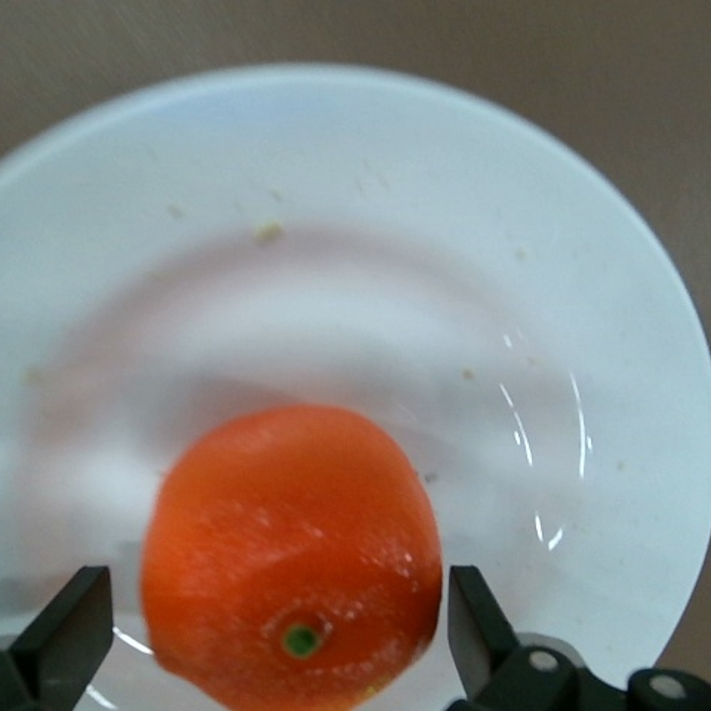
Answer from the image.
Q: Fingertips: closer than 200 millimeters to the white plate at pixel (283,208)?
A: yes
